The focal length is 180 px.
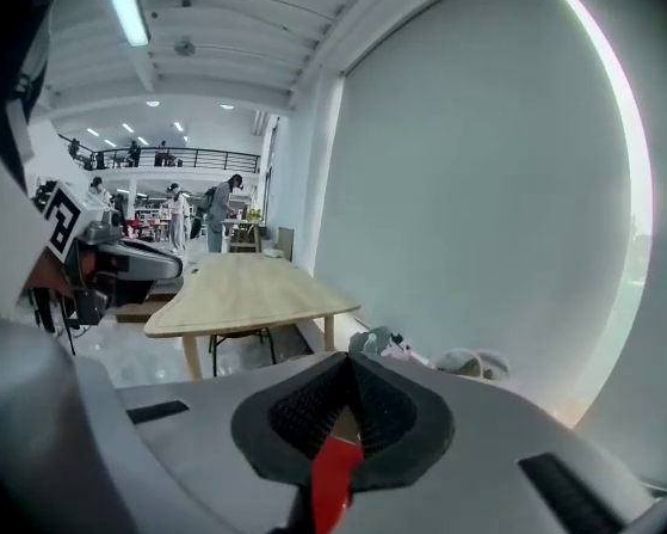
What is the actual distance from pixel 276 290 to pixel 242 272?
36.0cm

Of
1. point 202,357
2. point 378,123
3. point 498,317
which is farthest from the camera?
point 202,357

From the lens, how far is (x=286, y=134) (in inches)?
86.05

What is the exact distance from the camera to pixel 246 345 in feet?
4.825

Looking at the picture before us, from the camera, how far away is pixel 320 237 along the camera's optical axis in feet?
4.981

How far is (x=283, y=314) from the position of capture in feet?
2.064

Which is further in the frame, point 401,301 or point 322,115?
point 322,115

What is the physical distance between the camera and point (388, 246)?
92.8cm

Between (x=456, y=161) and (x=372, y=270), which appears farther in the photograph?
(x=372, y=270)

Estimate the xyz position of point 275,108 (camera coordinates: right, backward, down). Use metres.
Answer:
(-0.822, -1.929, -2.122)

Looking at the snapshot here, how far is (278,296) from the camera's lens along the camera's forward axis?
77.2cm

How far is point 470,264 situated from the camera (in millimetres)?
561

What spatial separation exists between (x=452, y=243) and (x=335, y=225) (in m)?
0.869

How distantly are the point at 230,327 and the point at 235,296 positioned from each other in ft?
0.771

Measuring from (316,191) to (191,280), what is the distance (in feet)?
3.650

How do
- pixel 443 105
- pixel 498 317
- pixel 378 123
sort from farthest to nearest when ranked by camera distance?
pixel 378 123, pixel 443 105, pixel 498 317

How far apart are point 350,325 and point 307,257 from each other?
0.697 meters

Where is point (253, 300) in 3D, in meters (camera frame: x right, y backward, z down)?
(-0.327, -0.710, 0.136)

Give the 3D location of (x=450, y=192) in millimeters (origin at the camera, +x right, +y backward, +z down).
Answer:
(461, -607, -296)

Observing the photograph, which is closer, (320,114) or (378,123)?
(378,123)

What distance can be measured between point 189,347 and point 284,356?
1001mm

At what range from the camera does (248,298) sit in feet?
2.383

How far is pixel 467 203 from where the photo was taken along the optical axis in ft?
1.814
